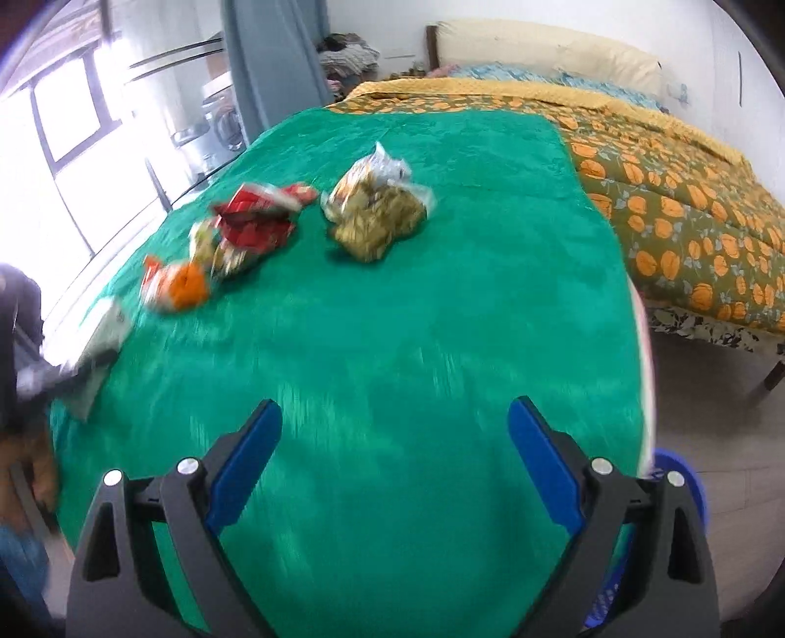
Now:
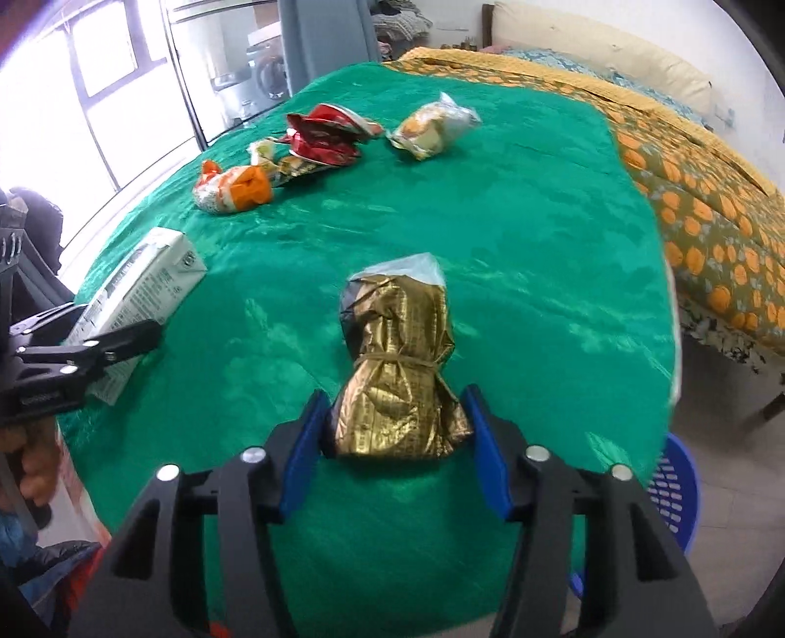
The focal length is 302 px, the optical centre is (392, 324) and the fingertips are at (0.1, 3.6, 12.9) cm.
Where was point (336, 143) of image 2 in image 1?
[266, 223]
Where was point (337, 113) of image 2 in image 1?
[257, 198]
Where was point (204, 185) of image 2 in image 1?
[148, 282]
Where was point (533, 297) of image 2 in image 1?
[476, 392]
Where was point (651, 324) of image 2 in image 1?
[616, 396]
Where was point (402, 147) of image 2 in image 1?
[332, 216]
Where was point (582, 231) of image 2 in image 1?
[533, 287]
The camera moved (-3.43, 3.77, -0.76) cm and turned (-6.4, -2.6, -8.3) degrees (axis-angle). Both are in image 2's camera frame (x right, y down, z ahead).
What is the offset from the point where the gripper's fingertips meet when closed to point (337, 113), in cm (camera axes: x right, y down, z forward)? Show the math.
In image 1: (257, 198)
Lens distortion: too large to triangulate
Depth by eye ≈ 21.1 cm
Right of the camera ≈ -4.7 cm
Down from the camera ≈ -18.2 cm
Offset = (right, down, depth) − fingertips = (-4.7, -18.2, 21.1) − (0.1, 3.6, 12.9) = (-4.8, -21.8, 8.2) cm
Between the fingers? no
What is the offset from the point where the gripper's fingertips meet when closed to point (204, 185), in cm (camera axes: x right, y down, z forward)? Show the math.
In image 1: (148, 282)
Lens distortion: too large to triangulate
Depth by eye ≈ 22.8 cm
Right of the camera ≈ -18.2 cm
Down from the camera ≈ -13.5 cm
Offset = (right, down, depth) − fingertips = (-18.2, -13.5, 22.8) − (0.1, 3.6, 12.9) = (-18.3, -17.1, 9.9) cm
Between the fingers? no
